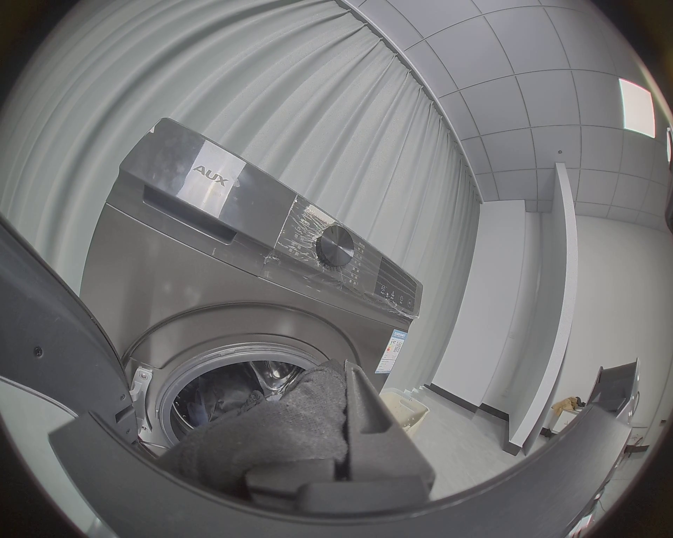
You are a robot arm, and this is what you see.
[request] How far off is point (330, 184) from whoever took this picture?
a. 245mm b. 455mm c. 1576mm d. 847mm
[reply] d
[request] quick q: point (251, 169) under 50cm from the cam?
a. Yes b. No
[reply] a
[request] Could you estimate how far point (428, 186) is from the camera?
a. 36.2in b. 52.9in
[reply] b
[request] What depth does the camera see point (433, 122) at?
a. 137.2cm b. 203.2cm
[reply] a
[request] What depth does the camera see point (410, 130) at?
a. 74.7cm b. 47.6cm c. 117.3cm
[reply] c
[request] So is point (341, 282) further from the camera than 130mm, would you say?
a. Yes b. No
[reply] a
